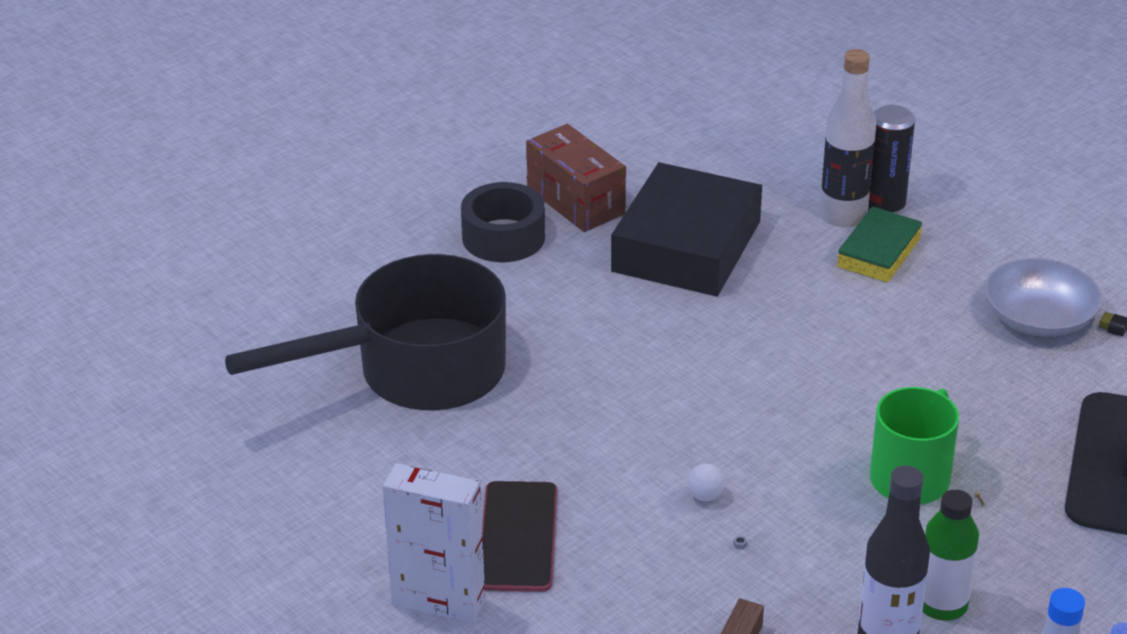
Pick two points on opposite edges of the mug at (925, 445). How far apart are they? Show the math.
Real span ≈ 8.4 cm
Opposite edges: (873, 440), (954, 449)
Span in the image = sqrt((954 - 873)^2 + (449 - 440)^2) = 81 px
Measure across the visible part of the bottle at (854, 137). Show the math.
Real span ≈ 5.9 cm
Opposite edges: (825, 135), (874, 140)
Span in the image = sqrt((874 - 825)^2 + (140 - 135)^2) = 49 px
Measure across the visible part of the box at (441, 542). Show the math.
Real span ≈ 9.6 cm
Opposite edges: (387, 545), (482, 541)
Span in the image = sqrt((482 - 387)^2 + (545 - 541)^2) = 95 px
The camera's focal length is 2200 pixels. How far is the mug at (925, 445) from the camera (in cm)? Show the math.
Distance = focal length * real span / span in the image = 2200 * 8.4 / 81 = 228.1 cm
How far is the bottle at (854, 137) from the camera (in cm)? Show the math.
Distance = focal length * real span / span in the image = 2200 * 5.9 / 49 = 264.9 cm
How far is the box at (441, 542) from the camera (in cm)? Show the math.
Distance = focal length * real span / span in the image = 2200 * 9.6 / 95 = 222.3 cm
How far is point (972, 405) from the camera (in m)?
2.474
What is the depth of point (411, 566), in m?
2.191
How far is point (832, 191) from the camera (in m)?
2.715
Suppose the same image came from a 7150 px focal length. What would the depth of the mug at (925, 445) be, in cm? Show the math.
Distance = focal length * real span / span in the image = 7150 * 8.4 / 81 = 741.5 cm
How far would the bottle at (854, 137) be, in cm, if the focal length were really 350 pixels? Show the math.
Distance = focal length * real span / span in the image = 350 * 5.9 / 49 = 42.1 cm
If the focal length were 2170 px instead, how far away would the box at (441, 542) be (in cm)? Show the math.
Distance = focal length * real span / span in the image = 2170 * 9.6 / 95 = 219.3 cm
